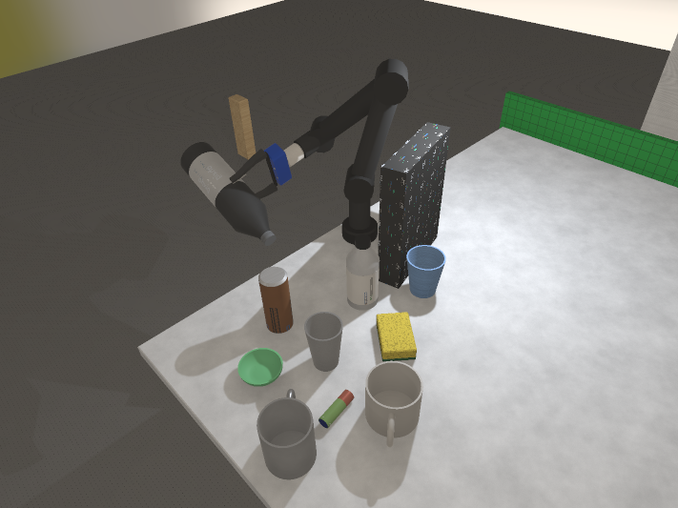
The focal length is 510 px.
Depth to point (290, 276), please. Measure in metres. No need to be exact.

About 1.11 m from the camera.

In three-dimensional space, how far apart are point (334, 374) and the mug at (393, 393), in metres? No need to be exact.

I'd say 0.11 m.

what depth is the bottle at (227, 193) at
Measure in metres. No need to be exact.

The depth is 1.12 m.

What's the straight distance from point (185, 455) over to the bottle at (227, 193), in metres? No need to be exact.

I'd say 0.96 m.

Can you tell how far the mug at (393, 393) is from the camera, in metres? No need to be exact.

Around 0.87 m.

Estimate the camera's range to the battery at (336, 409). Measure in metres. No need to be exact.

Close to 0.83 m.

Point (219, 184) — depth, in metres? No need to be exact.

Maybe 1.13 m.

